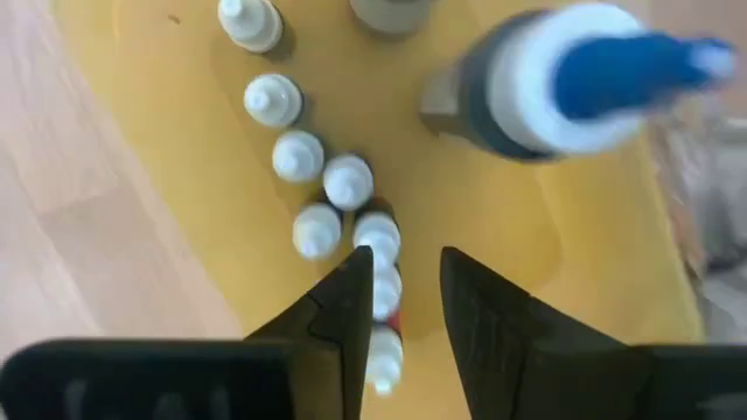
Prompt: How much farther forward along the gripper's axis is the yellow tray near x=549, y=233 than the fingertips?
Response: Approx. 7 cm

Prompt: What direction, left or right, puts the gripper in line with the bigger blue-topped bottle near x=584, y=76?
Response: Right

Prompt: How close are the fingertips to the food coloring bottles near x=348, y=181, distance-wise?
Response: Approx. 4 cm

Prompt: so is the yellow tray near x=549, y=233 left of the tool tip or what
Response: No

